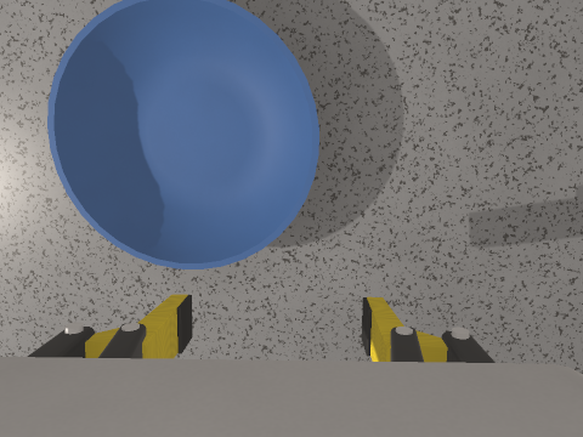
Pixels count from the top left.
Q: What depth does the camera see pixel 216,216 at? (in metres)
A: 0.228 metres
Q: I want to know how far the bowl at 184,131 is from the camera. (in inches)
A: 8.8 inches
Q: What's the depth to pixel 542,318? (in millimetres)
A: 232 millimetres
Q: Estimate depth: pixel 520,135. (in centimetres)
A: 21.2 centimetres
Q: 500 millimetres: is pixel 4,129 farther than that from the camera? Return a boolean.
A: false
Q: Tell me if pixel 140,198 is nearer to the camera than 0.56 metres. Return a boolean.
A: true
